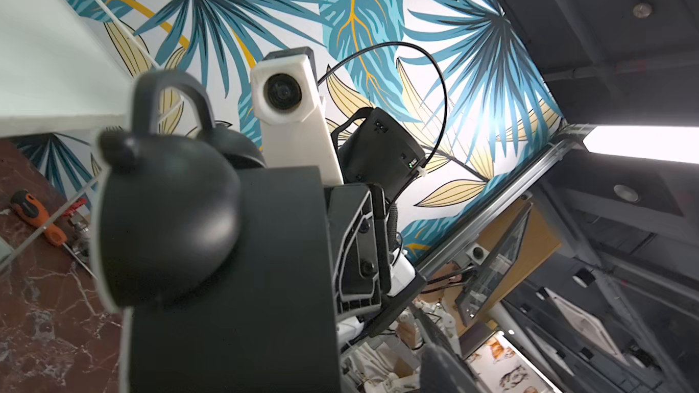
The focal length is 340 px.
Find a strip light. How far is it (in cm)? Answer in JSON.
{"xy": [687, 147], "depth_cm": 55.2}
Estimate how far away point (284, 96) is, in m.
0.195
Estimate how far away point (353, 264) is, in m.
0.188
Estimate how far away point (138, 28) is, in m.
0.689
